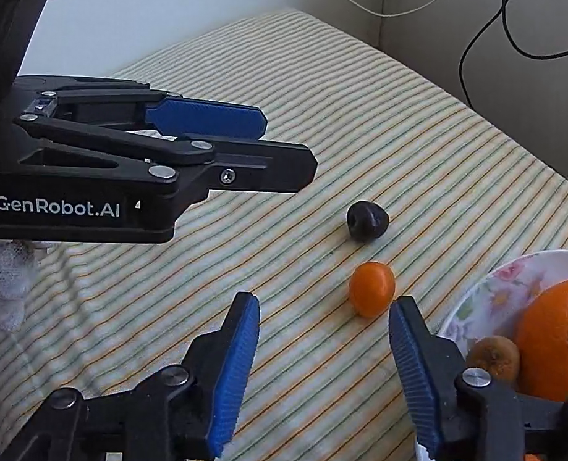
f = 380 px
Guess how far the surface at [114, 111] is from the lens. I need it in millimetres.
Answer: 153
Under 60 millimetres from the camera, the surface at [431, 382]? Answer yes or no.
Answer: no
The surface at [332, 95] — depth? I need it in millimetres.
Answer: 308
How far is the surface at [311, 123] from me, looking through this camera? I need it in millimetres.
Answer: 290
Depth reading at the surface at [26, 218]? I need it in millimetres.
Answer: 82
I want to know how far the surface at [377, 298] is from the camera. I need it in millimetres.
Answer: 182
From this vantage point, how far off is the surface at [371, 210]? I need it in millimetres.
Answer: 215
